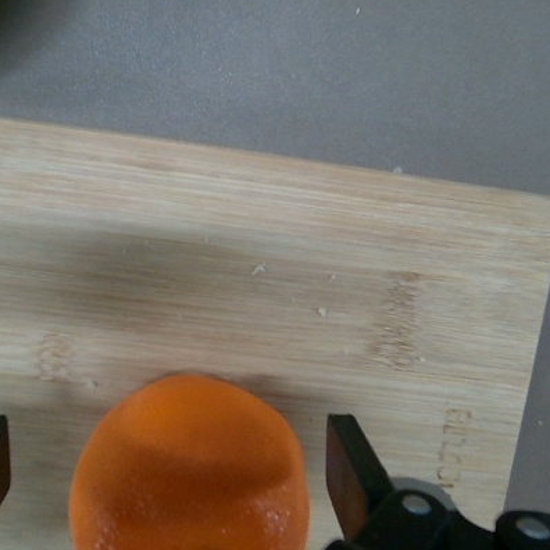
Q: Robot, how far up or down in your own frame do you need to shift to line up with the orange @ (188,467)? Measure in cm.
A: down: 0.5
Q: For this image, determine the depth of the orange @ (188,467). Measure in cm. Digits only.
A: 15.0
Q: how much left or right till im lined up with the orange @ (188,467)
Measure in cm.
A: right: 0.6
